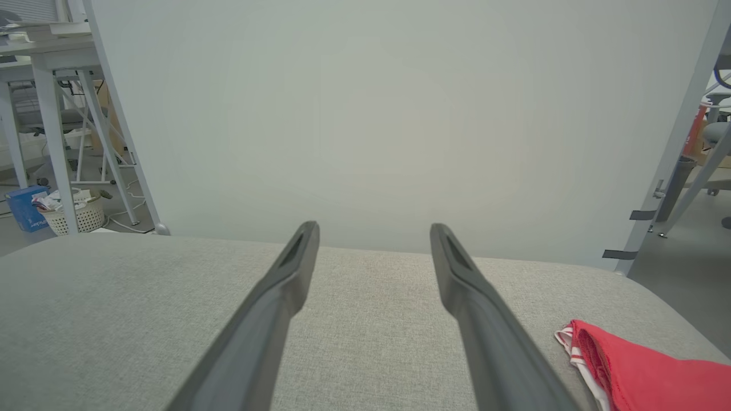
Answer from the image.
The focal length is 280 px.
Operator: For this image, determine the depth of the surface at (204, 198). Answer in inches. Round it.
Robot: 30 in
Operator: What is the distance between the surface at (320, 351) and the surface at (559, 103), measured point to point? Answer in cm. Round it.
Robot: 54 cm
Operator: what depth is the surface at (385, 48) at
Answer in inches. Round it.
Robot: 20 in
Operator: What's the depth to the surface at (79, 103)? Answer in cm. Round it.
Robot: 210 cm
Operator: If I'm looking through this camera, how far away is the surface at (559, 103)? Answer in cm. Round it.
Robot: 48 cm
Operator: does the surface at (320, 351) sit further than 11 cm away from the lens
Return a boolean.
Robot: true
